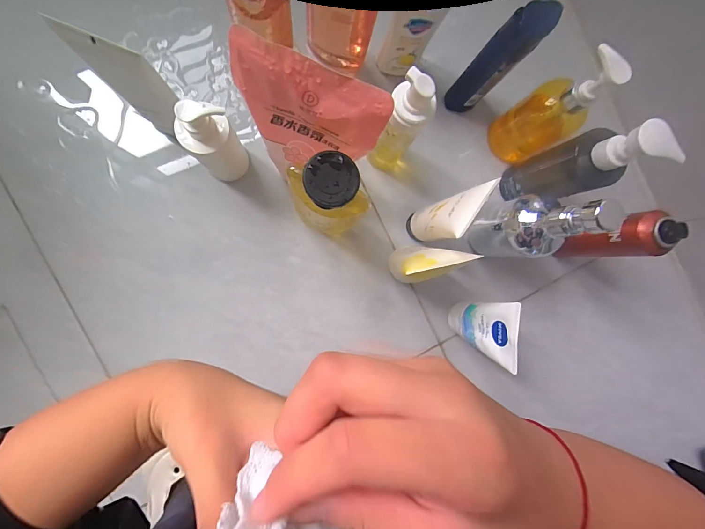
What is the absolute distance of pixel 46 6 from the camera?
1.412 ft

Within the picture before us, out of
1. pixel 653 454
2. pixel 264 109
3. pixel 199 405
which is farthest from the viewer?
pixel 653 454

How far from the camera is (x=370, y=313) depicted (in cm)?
48.0

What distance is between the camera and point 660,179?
0.519 m

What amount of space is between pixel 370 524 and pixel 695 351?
657 mm

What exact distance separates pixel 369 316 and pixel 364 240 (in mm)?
104

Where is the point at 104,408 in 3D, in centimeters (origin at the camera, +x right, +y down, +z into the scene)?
(-13.7, 8.0, 19.4)

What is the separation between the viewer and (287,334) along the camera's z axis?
46.2cm

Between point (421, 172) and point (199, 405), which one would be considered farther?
point (421, 172)

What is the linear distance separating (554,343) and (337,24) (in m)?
0.540

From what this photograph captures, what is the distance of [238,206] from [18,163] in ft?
0.861

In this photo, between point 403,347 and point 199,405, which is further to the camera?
point 403,347

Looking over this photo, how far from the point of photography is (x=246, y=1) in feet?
1.101

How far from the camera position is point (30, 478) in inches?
6.97

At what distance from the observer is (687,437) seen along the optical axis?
53.3 cm

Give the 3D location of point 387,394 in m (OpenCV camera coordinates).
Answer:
(0.012, 0.046, 0.122)

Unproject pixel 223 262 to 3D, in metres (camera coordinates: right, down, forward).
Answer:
(-0.168, -0.002, 0.458)

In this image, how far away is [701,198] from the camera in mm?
469

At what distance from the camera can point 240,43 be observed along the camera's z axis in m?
0.267

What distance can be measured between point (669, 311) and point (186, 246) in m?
0.722

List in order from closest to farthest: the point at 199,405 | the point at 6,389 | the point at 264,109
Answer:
the point at 199,405, the point at 264,109, the point at 6,389

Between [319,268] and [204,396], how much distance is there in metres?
0.294
